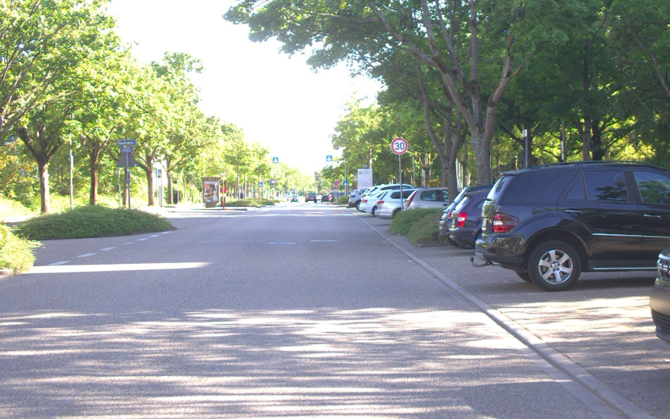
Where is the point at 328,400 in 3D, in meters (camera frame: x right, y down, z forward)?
(-0.05, 1.38, 8.98)

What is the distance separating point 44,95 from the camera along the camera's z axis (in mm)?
49939

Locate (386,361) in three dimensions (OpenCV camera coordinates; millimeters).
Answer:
(453, 1325, 10846)

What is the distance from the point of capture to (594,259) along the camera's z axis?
677 inches

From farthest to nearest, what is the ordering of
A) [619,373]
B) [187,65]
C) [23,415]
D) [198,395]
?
[187,65]
[619,373]
[198,395]
[23,415]

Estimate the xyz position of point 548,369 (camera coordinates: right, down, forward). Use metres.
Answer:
(1.81, 1.35, 10.49)

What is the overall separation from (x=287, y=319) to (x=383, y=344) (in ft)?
7.81

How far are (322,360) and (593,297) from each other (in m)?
6.16

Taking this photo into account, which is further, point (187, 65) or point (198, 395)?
point (187, 65)

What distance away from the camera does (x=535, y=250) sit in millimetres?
17176

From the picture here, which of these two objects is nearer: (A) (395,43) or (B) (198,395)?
(B) (198,395)

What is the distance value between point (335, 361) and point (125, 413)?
2.88 m

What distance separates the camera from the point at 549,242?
17.3 meters

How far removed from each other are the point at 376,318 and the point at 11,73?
33.6 m

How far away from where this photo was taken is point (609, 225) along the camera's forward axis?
670 inches

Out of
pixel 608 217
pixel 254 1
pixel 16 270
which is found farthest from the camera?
pixel 254 1

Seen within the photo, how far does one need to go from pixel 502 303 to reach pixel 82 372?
6851 mm

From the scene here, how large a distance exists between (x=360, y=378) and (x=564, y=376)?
165 cm

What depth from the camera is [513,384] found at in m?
9.58

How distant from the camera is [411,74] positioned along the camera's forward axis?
38579 millimetres

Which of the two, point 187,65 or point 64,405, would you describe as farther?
point 187,65

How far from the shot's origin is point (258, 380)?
9810mm

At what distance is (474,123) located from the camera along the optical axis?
131ft
